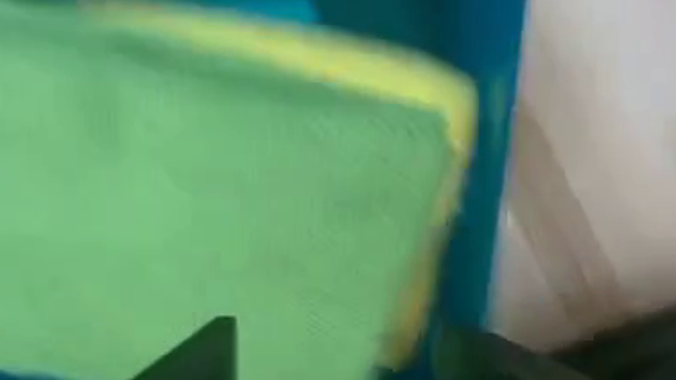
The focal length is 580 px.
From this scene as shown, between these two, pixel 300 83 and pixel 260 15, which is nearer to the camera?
pixel 300 83

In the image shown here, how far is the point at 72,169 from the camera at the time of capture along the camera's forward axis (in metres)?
0.159

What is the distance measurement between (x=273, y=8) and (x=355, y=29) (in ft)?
0.090

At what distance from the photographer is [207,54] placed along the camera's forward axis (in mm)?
148

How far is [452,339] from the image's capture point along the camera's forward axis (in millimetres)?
97

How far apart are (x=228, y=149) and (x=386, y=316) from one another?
0.213ft

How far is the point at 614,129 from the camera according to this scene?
197 mm

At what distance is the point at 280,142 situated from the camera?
15.0 cm

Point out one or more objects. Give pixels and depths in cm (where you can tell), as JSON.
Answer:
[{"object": "green towel", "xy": [63, 180], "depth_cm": 16.1}, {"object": "yellow towel", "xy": [433, 99]}]

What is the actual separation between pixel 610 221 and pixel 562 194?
19 mm

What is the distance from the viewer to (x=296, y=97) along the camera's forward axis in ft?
0.486

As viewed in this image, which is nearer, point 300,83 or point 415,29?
point 300,83

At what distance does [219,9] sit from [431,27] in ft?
0.223

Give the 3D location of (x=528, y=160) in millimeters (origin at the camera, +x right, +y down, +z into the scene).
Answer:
(63, -9, 202)

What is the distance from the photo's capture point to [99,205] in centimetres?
16.3

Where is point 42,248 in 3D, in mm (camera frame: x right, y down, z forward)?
(-90, 17, 167)

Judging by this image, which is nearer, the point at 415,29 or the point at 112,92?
the point at 112,92

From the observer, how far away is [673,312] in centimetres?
21.6
